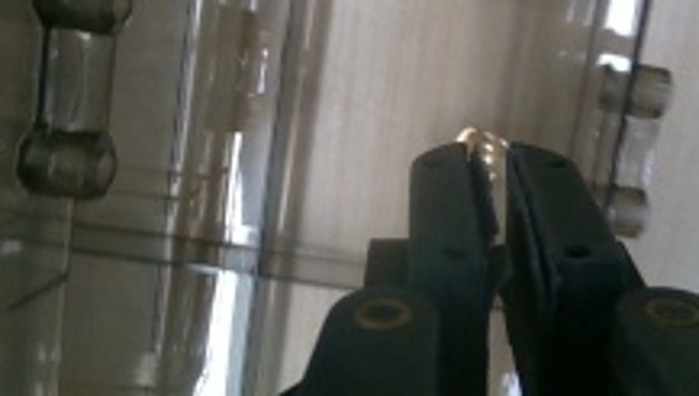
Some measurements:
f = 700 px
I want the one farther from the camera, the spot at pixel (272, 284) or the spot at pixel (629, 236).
the spot at pixel (272, 284)

